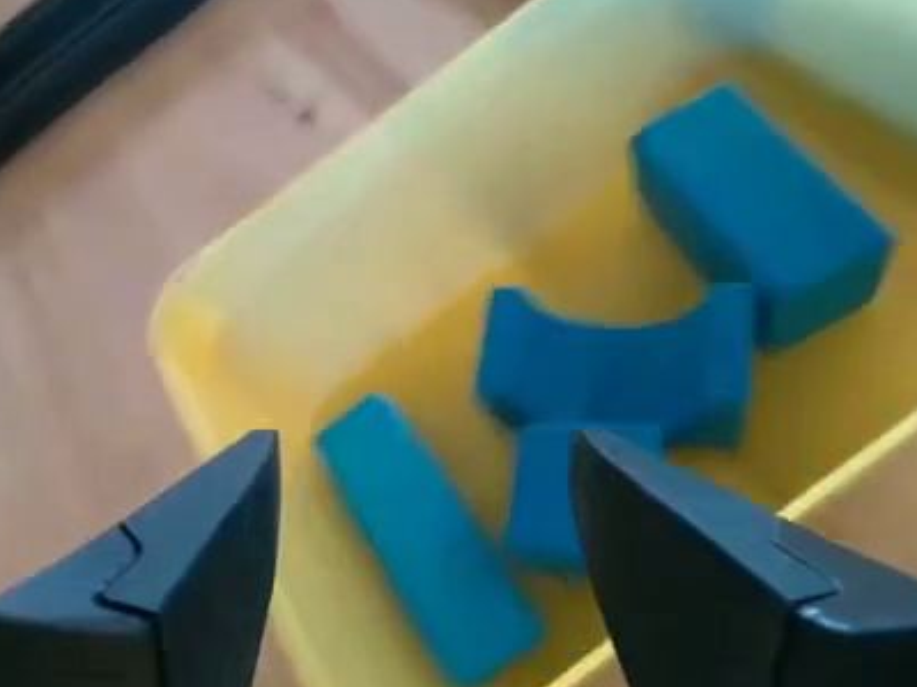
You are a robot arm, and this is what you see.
Q1. Relative to the gripper, where exactly is the yellow tray located at (819, 8): left/right, above/below, ahead/behind?
A1. right 10.5 cm, up 6.7 cm, forward 10.8 cm

